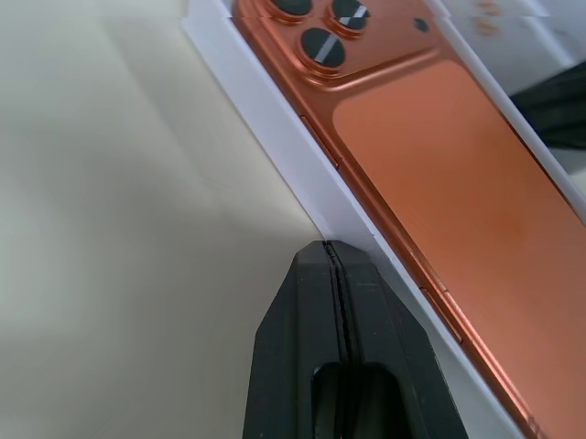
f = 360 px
Query: Pixel column 426, row 87 is how far from the camera?
Result: Approximately 105mm.
Query: Distance of pixel column 71, row 280 from the lens?
Result: Depth: 81mm.
Query: What's the depth to pixel column 361, row 160?
Result: It's about 91mm away.
